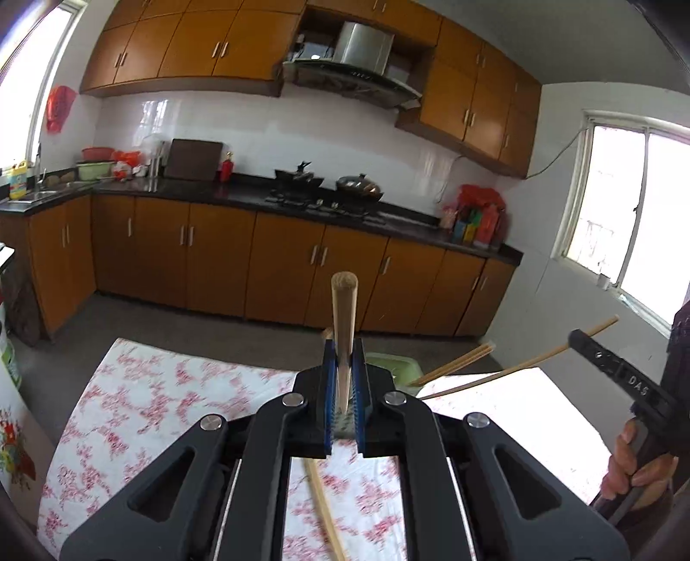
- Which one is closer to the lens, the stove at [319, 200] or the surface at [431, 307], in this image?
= stove at [319, 200]
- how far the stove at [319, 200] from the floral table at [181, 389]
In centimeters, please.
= 136
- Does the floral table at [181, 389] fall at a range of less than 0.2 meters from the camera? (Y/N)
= N.
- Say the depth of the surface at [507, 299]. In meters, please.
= 1.87
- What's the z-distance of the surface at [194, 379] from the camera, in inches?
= 15
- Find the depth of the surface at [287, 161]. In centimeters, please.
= 171
